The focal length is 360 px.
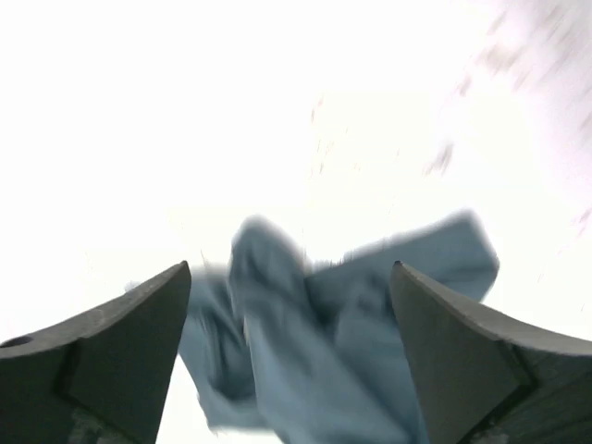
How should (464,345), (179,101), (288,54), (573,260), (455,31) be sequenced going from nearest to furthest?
1. (464,345)
2. (573,260)
3. (455,31)
4. (288,54)
5. (179,101)

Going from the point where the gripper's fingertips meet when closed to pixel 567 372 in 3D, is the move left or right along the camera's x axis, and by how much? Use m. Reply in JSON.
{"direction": "right", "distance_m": 0.043}

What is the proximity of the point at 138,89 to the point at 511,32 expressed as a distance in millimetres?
414

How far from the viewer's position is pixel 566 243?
275mm

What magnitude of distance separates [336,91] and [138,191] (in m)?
0.283

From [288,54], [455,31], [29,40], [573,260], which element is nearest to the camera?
[573,260]

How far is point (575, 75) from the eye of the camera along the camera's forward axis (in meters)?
0.269

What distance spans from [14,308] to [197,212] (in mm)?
424

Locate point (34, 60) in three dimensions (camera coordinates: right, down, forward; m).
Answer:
(-0.402, -0.251, 0.553)

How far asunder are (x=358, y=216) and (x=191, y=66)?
0.878 ft

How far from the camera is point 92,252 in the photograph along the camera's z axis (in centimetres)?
50.8

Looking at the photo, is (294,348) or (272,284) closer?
(294,348)

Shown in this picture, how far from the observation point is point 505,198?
29.1cm

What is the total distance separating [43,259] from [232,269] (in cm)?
37.3

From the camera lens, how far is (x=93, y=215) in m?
0.506

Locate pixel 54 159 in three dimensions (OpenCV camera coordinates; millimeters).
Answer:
(-363, -96, 541)

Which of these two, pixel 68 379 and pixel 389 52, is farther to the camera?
pixel 389 52

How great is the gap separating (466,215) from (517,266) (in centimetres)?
5.6

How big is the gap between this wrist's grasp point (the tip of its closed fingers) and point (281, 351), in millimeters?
168

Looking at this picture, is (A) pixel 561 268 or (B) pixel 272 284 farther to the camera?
(B) pixel 272 284

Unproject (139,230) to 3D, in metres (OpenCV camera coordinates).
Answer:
(-0.201, 0.010, 0.468)

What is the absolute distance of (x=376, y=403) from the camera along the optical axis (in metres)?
0.277

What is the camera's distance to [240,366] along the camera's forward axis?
37.6 centimetres

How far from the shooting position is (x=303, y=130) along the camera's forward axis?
0.365 m

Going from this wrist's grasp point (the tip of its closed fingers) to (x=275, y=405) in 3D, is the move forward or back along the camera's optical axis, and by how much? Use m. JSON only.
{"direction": "forward", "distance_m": 0.144}

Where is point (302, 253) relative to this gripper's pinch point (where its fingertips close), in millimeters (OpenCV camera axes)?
(11, 11, 220)

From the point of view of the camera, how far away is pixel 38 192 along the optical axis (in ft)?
1.835
